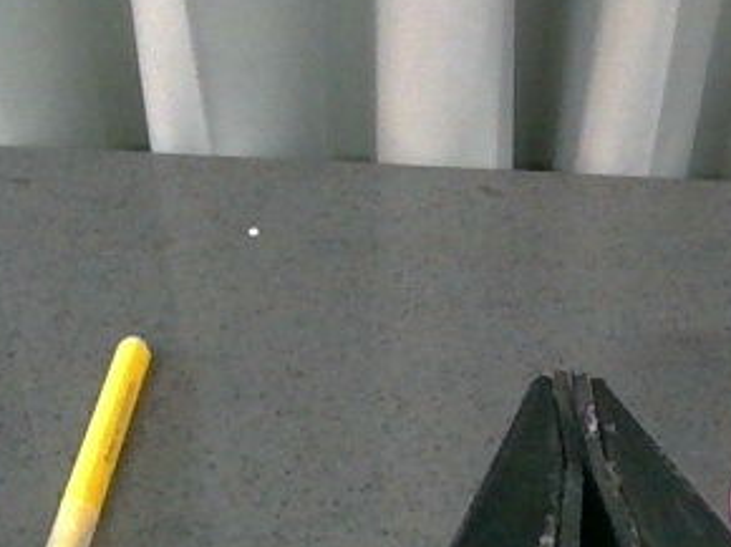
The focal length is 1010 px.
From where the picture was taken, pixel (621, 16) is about 22.3 inches away.
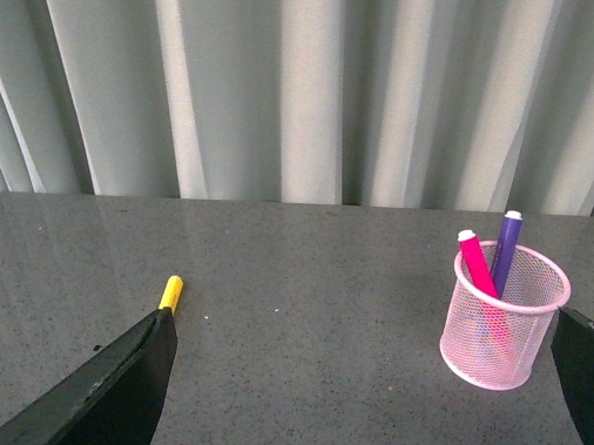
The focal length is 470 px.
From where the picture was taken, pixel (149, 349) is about 3.4 inches away.
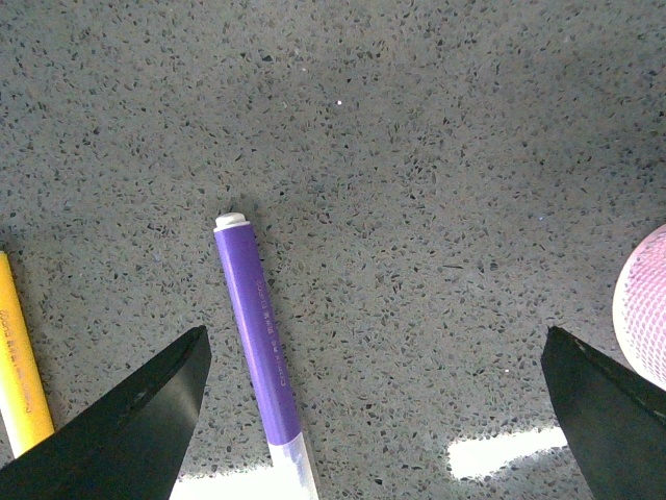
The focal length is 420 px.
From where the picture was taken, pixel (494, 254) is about 6.9 inches away.
